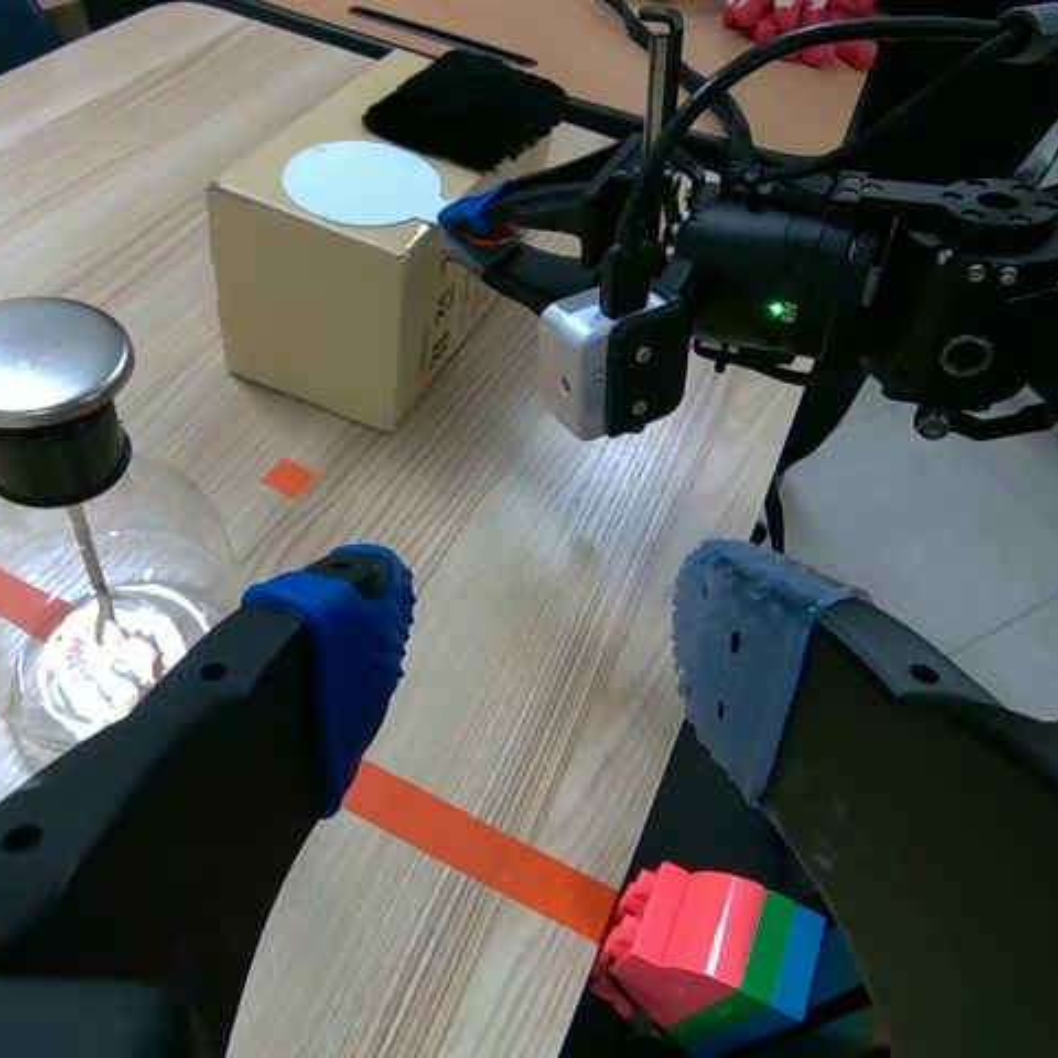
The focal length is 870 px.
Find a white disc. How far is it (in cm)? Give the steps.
Location: (351, 181)
Edge pixels: (283, 184), (439, 184)
Apparent size = 439 - 283 = 156 px
Actual size ~ 6.9 cm
Depth = focal length * actual size / apparent size = 870 * 6.9 / 156 = 38.5 cm
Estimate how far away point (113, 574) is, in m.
0.26
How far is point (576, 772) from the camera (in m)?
0.33
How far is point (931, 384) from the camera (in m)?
0.28
